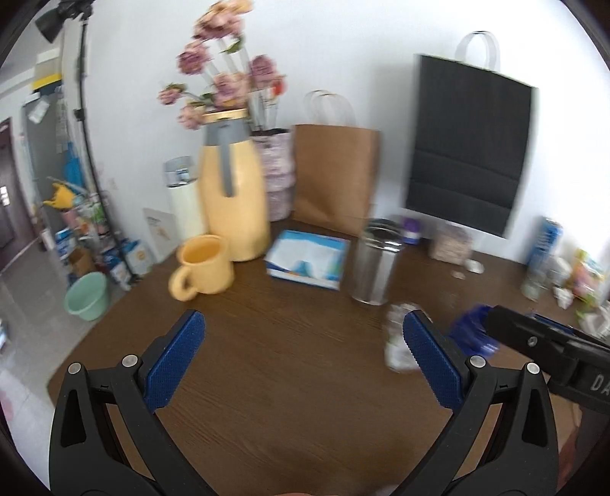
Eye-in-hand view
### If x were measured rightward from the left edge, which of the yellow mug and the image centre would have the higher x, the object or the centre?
the centre

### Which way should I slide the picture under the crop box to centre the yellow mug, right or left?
right

